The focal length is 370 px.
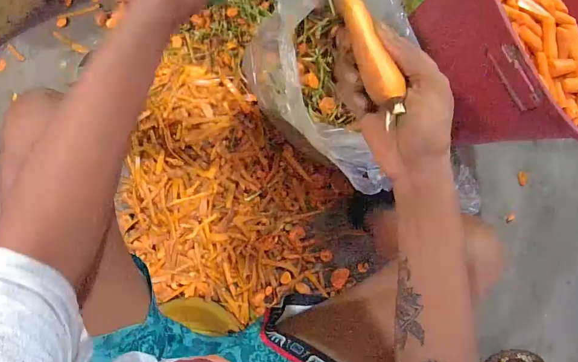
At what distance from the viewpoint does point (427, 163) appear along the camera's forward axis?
270 millimetres

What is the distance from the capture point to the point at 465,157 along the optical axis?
1049mm

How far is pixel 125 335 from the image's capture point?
358 millimetres

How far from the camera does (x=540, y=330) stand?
1164 mm

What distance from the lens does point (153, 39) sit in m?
0.24

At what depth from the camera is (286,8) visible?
561 mm

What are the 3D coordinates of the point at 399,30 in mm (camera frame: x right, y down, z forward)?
(184, -245, 551)

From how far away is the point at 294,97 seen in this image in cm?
56.8

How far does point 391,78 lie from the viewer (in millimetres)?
260

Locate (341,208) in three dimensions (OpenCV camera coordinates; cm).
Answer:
(13.0, 6.5, 90.9)

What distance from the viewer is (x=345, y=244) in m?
0.91
